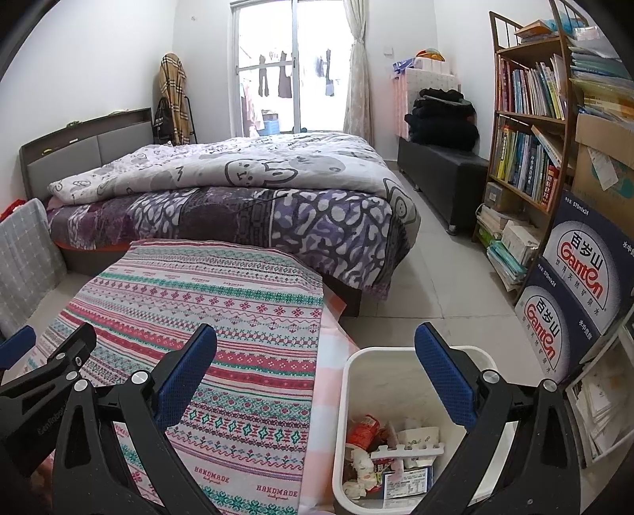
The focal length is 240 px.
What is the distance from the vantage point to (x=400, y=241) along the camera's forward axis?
58.6cm

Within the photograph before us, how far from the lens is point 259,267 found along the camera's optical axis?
47.1 centimetres

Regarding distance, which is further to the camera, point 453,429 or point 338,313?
point 338,313

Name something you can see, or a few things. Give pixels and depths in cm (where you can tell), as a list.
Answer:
- white bin (420, 416): 39.1 cm
- trash (390, 456): 30.1 cm
- bookshelf (527, 139)

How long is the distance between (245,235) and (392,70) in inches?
91.17

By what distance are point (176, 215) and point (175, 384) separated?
0.626 meters

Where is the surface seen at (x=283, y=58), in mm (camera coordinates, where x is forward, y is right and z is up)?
(1898, -349, 2095)

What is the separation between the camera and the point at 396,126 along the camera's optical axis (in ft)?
6.571

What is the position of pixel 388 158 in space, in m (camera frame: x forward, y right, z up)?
(2.281, 0.731, 1.032)

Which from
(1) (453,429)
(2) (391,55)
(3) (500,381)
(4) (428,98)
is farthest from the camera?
(2) (391,55)

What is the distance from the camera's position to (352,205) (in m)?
0.533

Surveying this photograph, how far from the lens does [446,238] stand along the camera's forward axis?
1.105m

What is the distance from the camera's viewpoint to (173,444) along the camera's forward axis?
0.180m

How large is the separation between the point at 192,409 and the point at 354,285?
377mm

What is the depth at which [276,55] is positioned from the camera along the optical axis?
6.178 feet

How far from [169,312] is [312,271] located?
307mm

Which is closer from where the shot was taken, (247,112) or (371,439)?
(371,439)

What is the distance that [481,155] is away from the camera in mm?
1273
